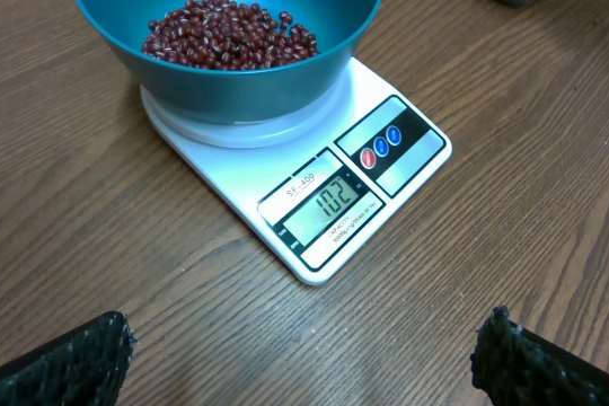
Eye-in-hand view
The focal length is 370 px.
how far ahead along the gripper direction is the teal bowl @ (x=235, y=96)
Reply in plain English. To be level with the teal bowl @ (x=235, y=96), the gripper must still advance 117 mm.
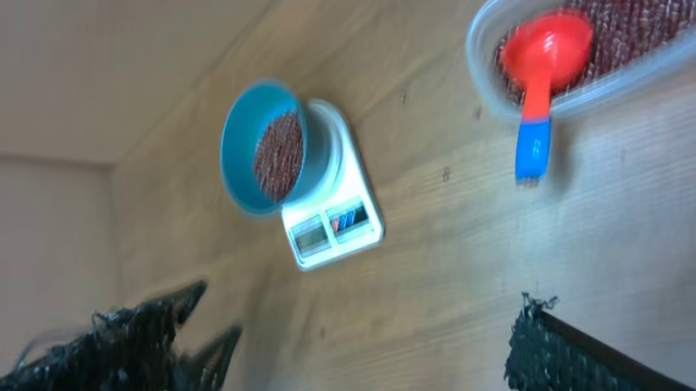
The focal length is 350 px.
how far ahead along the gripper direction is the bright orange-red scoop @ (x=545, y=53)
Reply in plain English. To be level with the bright orange-red scoop @ (x=545, y=53), the gripper must still advance 246 mm.
